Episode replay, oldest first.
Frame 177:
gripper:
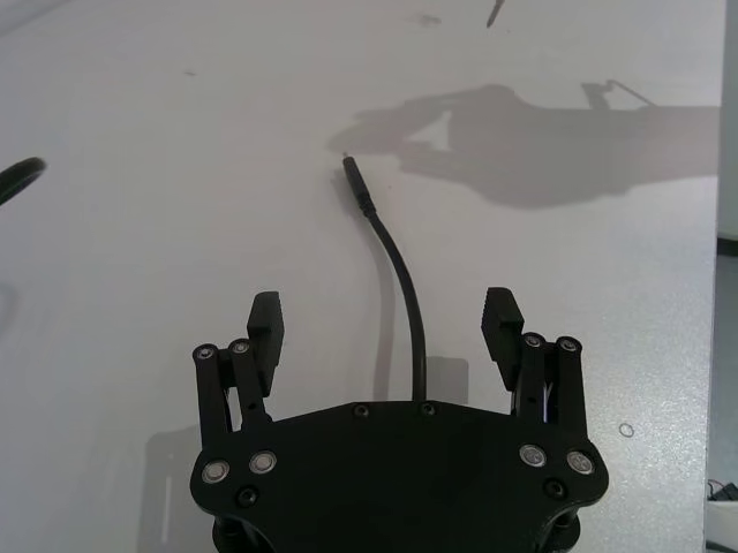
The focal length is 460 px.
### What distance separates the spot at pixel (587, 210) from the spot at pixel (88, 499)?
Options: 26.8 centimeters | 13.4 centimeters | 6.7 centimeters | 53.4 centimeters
26.8 centimeters

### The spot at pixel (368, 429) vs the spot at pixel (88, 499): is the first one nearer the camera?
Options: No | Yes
Yes

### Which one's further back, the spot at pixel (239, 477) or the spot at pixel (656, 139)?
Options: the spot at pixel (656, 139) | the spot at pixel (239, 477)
the spot at pixel (656, 139)

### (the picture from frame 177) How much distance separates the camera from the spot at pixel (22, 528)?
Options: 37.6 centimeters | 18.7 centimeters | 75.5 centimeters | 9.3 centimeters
18.7 centimeters

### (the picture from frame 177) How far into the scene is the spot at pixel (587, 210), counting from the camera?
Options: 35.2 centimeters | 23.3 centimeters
23.3 centimeters

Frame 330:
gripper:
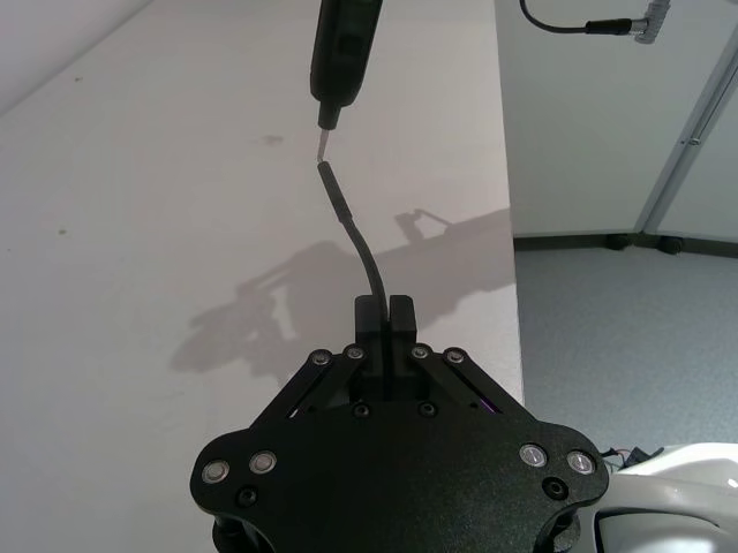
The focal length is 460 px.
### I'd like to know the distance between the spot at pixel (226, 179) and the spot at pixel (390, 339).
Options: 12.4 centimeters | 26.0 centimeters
26.0 centimeters

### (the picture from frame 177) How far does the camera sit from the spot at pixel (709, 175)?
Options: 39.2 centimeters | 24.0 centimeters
24.0 centimeters

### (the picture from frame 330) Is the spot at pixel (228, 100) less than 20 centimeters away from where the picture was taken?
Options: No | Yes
No

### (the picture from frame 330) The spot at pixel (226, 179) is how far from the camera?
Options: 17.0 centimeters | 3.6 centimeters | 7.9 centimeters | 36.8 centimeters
36.8 centimeters

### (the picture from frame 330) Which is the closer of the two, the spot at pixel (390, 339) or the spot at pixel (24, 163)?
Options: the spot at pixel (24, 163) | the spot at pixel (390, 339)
the spot at pixel (390, 339)

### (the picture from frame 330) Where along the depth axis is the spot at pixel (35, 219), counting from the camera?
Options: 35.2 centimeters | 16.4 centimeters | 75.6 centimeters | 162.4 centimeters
35.2 centimeters

